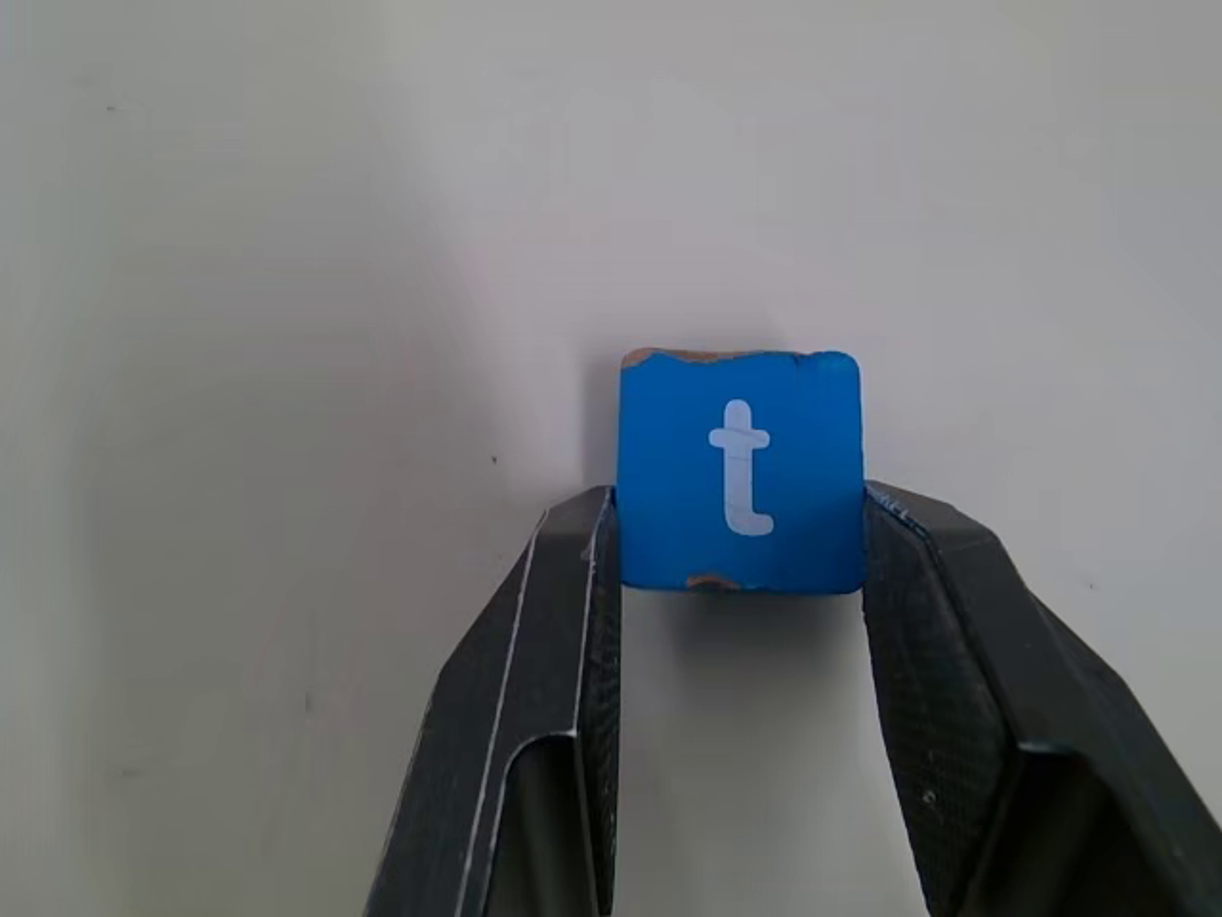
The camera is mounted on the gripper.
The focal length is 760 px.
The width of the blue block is 3cm.
